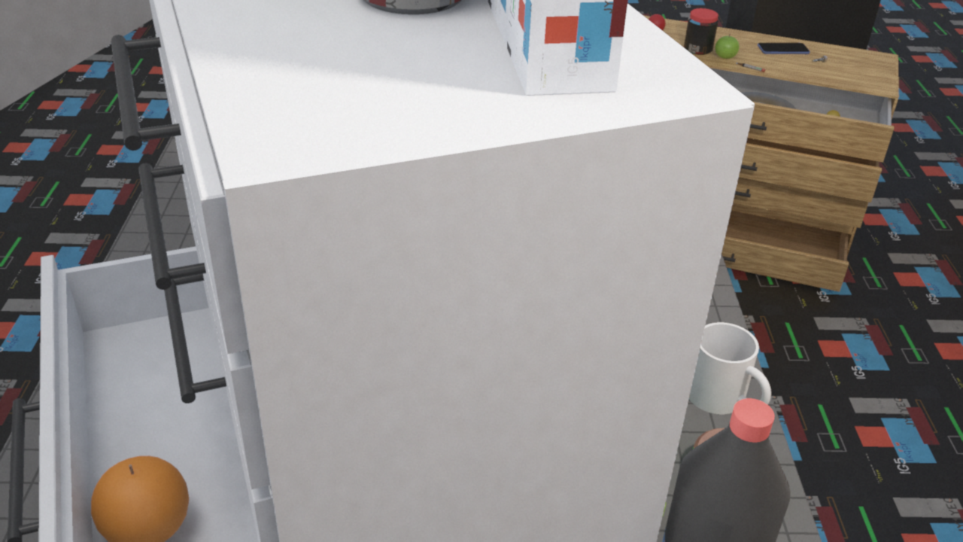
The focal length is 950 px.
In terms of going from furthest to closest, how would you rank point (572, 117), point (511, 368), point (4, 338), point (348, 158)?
point (4, 338) > point (511, 368) > point (572, 117) > point (348, 158)

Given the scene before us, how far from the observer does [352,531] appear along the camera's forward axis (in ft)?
2.063

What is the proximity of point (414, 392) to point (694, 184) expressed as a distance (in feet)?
0.682

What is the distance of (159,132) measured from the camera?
612 mm

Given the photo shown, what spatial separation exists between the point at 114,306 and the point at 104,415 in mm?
143

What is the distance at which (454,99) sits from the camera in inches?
20.96

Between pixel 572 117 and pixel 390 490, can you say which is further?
pixel 390 490

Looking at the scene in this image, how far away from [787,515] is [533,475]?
1.583ft

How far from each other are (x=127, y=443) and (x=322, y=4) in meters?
0.501

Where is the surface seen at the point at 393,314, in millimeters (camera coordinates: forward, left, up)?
(531, 50, -24)

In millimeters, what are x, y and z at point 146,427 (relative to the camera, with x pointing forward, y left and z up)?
(931, 330, -154)

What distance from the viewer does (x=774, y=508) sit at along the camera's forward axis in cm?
72.6

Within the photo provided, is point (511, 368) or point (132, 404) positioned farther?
point (132, 404)

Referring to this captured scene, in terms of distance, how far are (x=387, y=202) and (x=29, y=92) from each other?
370.1cm

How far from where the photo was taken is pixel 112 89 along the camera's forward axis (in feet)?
12.263

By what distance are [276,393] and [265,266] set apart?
8.8cm

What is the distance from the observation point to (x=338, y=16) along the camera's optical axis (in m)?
0.623

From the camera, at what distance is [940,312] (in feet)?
9.055

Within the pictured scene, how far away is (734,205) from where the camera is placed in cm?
293.1

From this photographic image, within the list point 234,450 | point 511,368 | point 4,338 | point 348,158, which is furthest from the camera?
point 4,338

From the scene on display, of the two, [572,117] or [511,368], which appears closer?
[572,117]

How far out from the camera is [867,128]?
97.93 inches

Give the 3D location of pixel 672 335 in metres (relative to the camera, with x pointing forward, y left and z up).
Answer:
(0.626, -0.126, -0.043)
